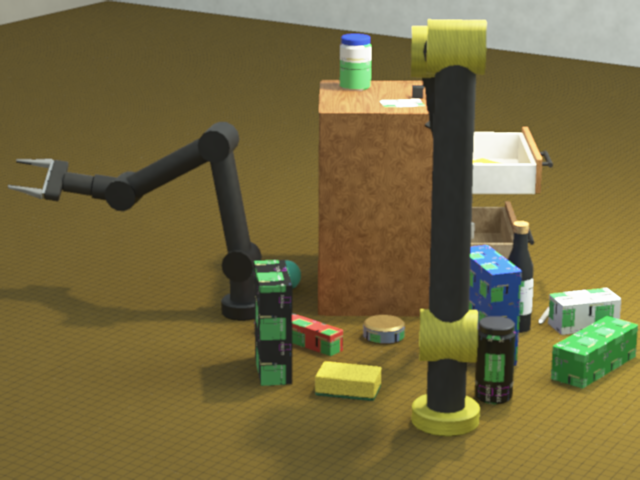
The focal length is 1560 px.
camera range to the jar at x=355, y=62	3.38m
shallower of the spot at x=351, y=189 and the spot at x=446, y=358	the spot at x=446, y=358
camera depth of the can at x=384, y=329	3.20m
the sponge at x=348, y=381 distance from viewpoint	2.94m
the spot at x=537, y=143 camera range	4.71m
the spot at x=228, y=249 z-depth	3.31m
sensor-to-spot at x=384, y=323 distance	3.23m
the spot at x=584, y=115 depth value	5.04m
